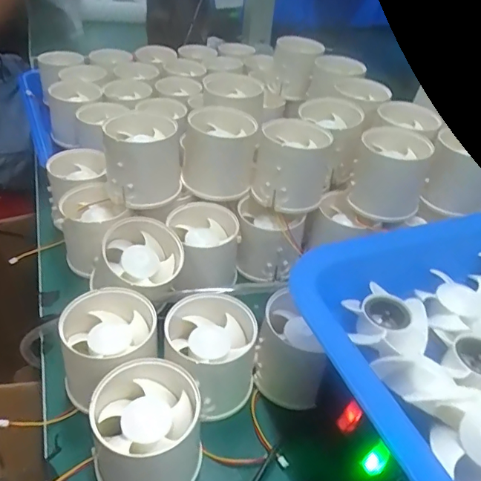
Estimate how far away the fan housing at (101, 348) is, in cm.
27.4
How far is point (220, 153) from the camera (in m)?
0.335
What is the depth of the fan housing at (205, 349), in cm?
27.9
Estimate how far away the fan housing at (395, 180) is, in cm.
35.9
